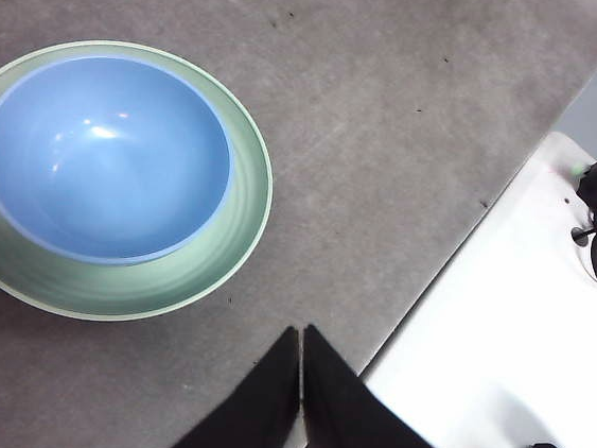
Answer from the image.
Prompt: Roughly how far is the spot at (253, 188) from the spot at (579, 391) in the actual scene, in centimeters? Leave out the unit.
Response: 30.8

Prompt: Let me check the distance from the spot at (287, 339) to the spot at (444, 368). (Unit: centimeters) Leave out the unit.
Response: 27.9

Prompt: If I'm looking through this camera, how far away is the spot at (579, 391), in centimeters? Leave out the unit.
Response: 38.9

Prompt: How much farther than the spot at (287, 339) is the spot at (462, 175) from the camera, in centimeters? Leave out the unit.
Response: 32.2

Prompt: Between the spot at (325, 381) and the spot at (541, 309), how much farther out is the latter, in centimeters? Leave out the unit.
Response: 31.7

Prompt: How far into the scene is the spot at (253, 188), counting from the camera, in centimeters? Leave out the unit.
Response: 34.6

